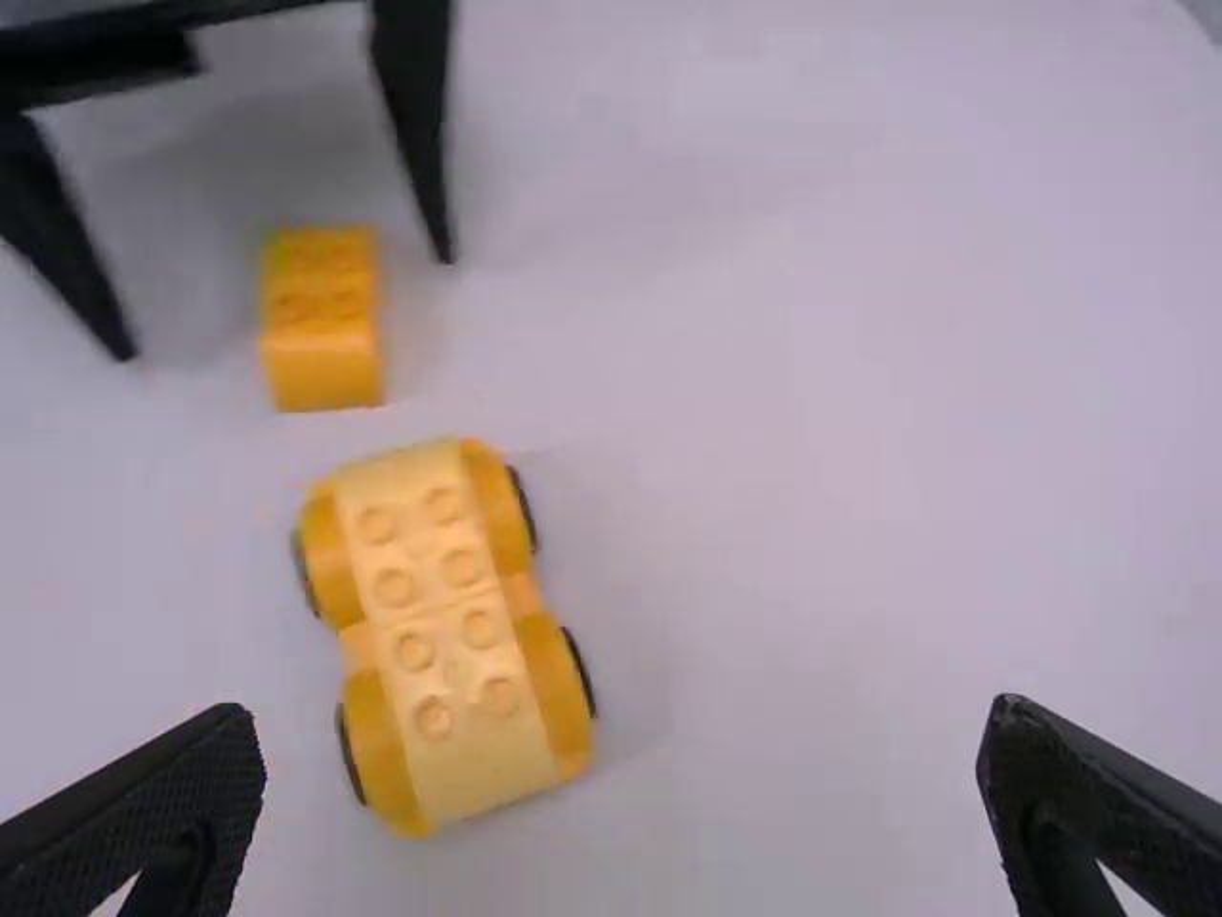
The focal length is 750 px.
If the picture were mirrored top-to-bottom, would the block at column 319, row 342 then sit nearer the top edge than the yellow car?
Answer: no
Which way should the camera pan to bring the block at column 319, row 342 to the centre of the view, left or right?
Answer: left
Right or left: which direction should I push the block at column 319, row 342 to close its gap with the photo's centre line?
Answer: right
